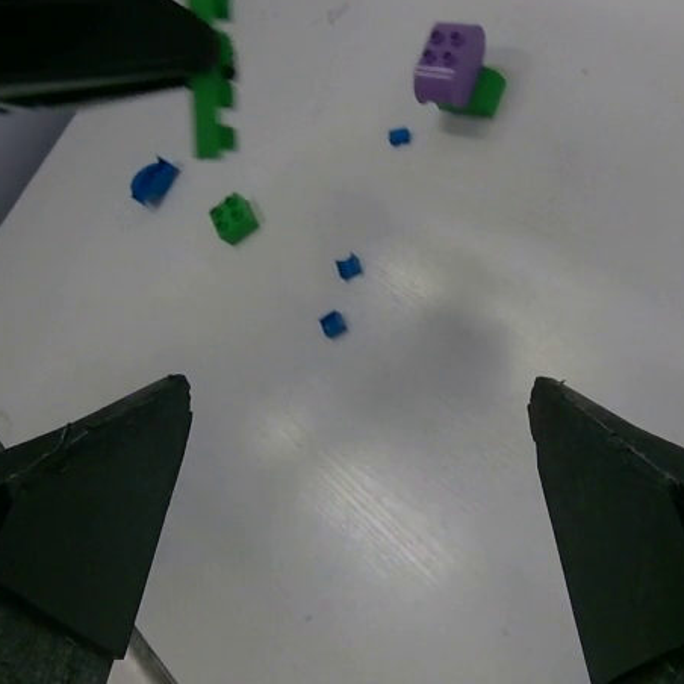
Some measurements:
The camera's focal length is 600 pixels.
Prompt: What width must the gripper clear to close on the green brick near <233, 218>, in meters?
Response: 0.036

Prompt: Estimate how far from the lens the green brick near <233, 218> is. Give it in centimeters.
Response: 50.8

